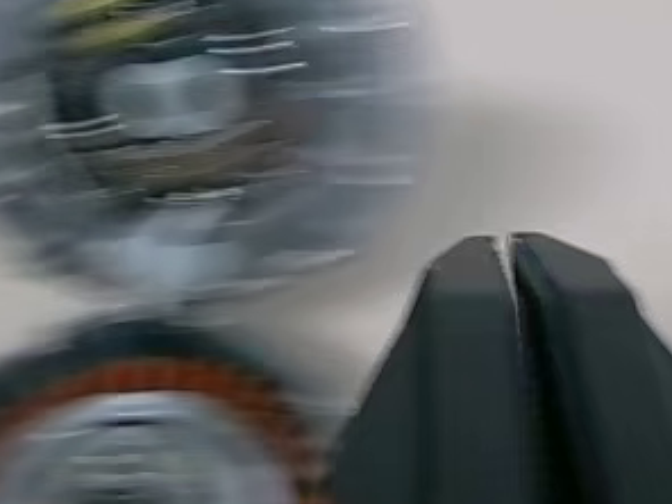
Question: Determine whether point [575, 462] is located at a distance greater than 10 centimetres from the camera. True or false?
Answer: false

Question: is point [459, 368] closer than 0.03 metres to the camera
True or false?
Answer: false

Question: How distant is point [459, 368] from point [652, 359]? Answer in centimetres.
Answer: They're about 1.5 centimetres apart.

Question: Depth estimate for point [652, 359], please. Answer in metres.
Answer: Around 0.071 metres.

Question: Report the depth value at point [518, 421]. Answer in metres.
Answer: Roughly 0.067 metres.

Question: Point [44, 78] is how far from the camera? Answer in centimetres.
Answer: The depth is 16.4 centimetres.

